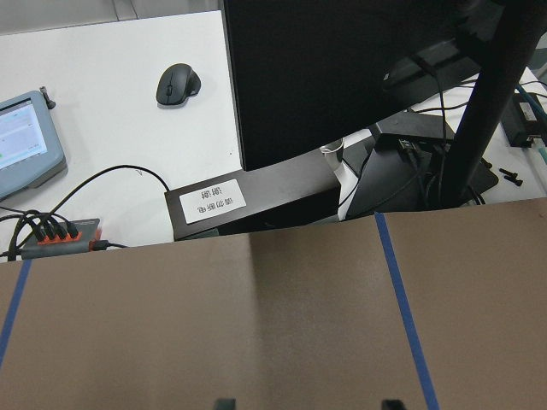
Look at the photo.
> What is the depth value of point [132, 320]?
approx. 0.395 meters
> distance point [464, 204] and point [297, 302]
approx. 0.329 meters
> Is point [228, 14] or is point [297, 302] the farther one from the camera?
point [297, 302]
> When you look at this photo, can you tell me which of the two, point [137, 64] or point [464, 204], is positioned farther away from the camera that took it?
point [137, 64]
> Depth check: which is nearer the camera, point [62, 39] or point [357, 100]?
point [357, 100]
